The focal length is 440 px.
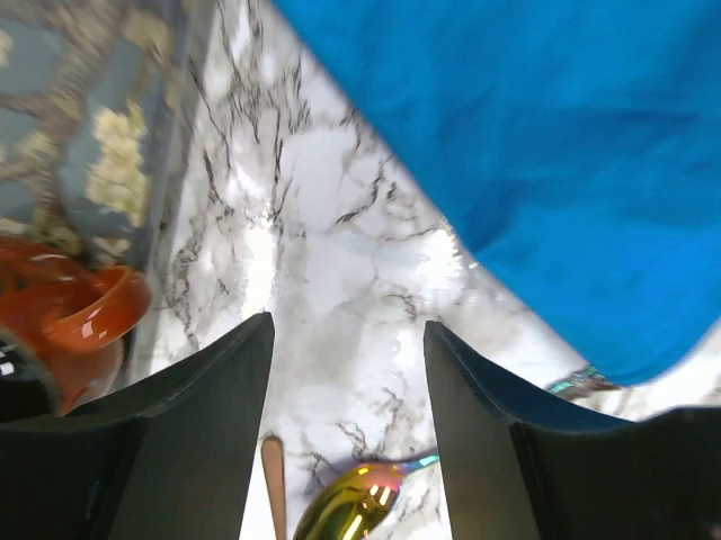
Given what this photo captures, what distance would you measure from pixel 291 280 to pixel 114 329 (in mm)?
77

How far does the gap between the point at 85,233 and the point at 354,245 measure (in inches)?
4.36

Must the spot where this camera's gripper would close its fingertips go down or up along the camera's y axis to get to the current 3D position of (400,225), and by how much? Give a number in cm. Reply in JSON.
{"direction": "up", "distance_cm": 4.0}

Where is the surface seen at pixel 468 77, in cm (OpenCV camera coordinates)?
(3.8, -7.3, 16.0)

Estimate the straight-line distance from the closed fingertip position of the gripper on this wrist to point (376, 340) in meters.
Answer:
0.063

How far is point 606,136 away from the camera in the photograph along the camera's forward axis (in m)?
0.172

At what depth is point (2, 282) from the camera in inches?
5.43

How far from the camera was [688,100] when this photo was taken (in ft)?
0.554

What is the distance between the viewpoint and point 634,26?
0.517 ft

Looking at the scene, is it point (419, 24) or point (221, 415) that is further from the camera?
point (419, 24)

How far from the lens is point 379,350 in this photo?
0.694 feet

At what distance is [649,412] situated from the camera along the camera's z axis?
23.2cm

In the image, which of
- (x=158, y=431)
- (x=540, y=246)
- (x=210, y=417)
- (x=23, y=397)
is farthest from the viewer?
(x=540, y=246)

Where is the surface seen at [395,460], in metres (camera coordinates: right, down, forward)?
(0.018, 0.101, 0.238)

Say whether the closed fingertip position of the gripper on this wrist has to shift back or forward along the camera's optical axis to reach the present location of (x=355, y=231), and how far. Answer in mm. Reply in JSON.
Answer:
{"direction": "forward", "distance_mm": 39}

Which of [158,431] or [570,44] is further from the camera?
[570,44]

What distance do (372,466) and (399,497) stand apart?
0.123ft

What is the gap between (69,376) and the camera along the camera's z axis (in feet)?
0.471

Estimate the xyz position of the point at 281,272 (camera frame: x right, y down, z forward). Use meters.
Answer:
(-0.036, -0.001, 0.194)

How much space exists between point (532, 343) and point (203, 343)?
0.157 meters

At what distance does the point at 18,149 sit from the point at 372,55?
0.137 metres

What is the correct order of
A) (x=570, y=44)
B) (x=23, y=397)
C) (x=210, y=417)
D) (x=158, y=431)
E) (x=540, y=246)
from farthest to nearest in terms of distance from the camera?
(x=540, y=246), (x=570, y=44), (x=23, y=397), (x=210, y=417), (x=158, y=431)

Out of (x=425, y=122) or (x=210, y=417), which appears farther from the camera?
(x=425, y=122)

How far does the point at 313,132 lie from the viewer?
6.78 inches

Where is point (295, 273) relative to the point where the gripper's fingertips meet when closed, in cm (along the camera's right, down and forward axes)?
(-2.3, -1.9, 4.5)

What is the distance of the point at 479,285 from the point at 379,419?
3.43 inches

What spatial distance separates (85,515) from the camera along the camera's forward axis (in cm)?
5.7
